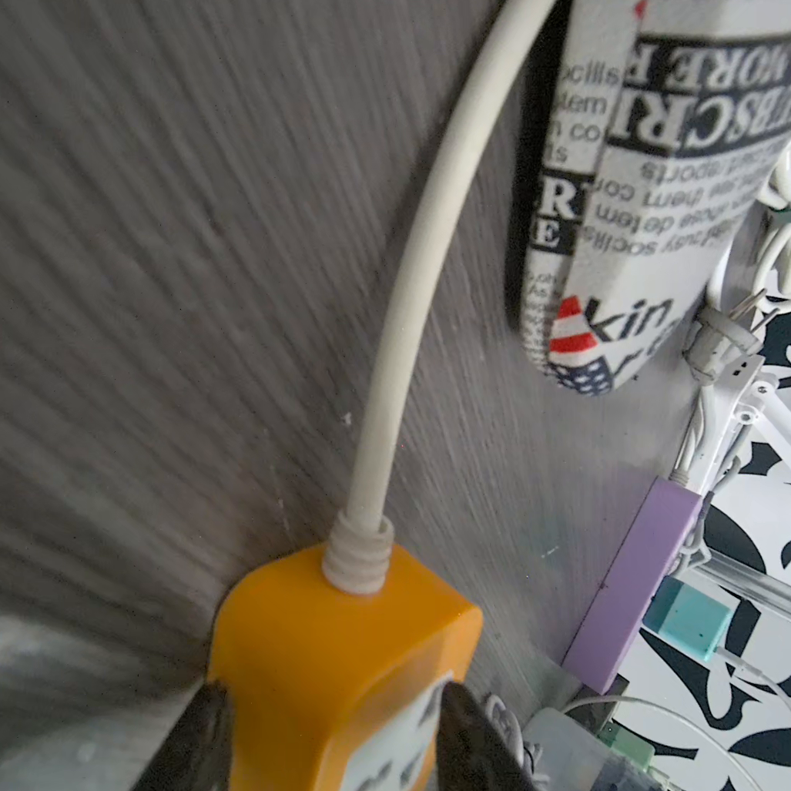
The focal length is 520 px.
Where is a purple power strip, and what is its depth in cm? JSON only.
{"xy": [667, 513], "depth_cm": 37.4}
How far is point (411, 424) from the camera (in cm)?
11.7
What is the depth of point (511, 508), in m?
0.18
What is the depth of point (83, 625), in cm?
7.4
